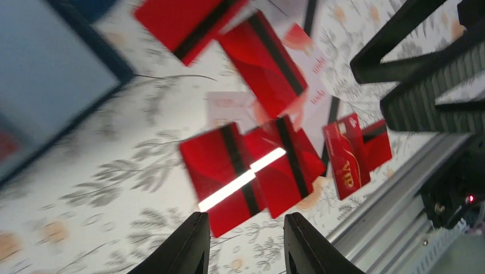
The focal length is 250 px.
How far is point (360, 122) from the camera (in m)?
0.281
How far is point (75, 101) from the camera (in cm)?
15.2
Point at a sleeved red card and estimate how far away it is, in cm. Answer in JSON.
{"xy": [251, 45], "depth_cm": 21.5}
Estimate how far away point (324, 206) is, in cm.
26.1
